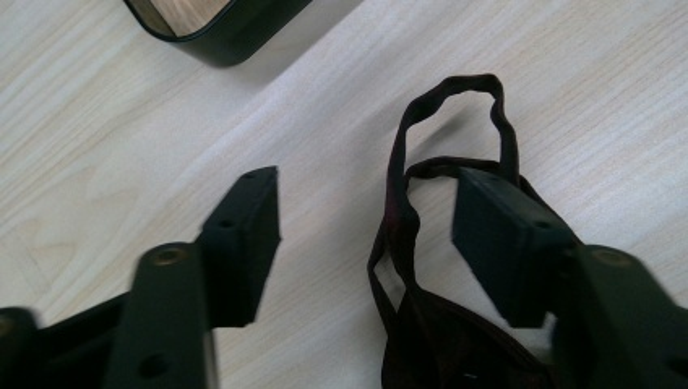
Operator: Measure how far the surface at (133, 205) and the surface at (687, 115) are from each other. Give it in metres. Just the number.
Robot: 0.213
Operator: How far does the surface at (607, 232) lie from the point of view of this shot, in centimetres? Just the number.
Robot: 12.3
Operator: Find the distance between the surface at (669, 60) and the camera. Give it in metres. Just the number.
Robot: 0.118
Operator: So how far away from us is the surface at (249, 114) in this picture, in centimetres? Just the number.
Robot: 14.3
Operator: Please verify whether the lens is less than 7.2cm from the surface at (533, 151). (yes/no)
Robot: no
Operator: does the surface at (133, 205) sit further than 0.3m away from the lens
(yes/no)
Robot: no
